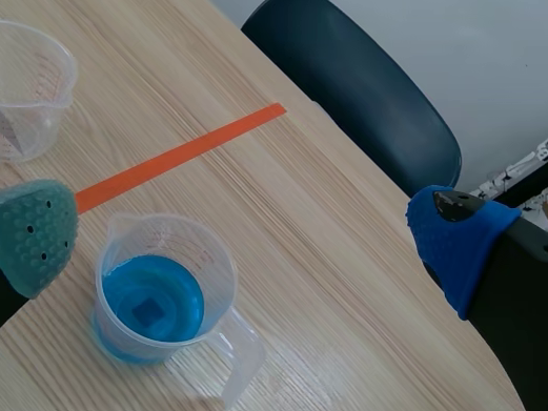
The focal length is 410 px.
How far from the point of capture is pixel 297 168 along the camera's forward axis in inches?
20.20

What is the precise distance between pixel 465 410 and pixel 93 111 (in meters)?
0.496

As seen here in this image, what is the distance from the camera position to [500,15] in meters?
1.167

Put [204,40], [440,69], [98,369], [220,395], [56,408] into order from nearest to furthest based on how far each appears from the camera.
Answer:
[56,408] < [98,369] < [220,395] < [204,40] < [440,69]

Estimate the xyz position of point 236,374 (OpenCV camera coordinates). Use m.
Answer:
(-0.030, 0.135, 0.334)

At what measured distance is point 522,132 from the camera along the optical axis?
152.2 cm

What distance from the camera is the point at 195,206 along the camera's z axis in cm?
41.5

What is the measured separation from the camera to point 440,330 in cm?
47.6

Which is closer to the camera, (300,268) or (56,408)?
(56,408)

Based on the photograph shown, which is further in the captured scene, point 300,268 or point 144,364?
point 300,268

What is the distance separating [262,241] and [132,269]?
5.73 inches

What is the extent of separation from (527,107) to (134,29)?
1.422 m

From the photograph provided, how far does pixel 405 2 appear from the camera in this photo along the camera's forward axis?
1.156 m

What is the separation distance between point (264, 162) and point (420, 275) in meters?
0.239

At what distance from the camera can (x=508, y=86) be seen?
4.467ft

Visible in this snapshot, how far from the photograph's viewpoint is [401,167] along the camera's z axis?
0.611 m

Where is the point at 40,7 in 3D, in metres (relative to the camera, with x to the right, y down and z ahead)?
(-0.268, -0.227, 0.462)

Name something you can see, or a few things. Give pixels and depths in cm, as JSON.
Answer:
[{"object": "blue cup", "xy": [166, 291], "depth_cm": 33.6}]
